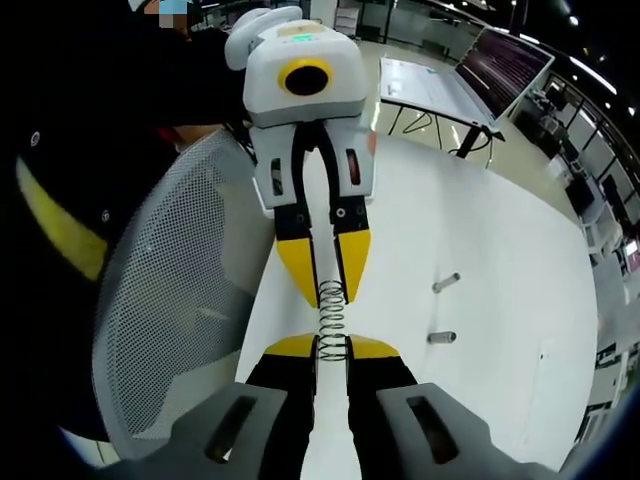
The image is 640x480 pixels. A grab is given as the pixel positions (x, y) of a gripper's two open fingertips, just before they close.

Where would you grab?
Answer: [[433, 353], [446, 324]]

